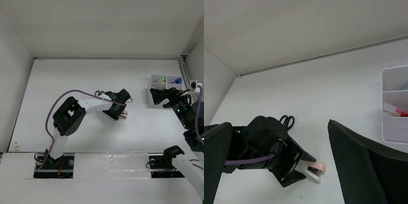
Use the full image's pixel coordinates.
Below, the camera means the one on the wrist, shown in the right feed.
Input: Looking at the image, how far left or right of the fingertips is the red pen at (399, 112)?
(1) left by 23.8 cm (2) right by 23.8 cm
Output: 2
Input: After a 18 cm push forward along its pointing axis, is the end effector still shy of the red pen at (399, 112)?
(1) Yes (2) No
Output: 2
